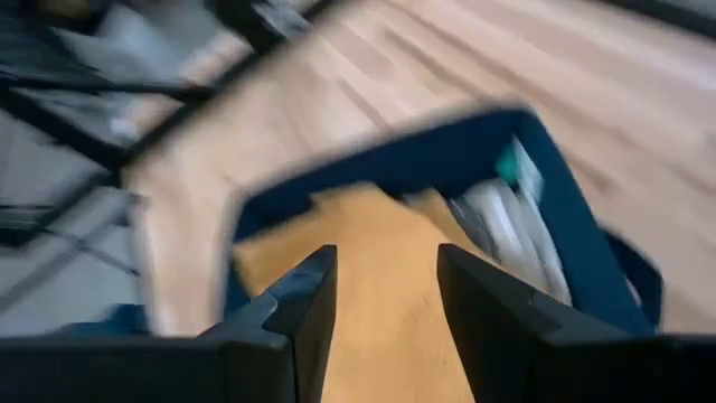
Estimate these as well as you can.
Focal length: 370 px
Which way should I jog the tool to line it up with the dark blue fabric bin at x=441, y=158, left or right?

Right.

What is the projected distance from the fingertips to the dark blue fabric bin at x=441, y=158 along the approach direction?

227 mm.

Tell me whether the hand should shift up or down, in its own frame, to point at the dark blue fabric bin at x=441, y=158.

Down.

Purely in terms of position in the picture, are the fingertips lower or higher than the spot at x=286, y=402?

Higher.

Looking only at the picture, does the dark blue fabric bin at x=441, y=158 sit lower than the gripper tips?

No.

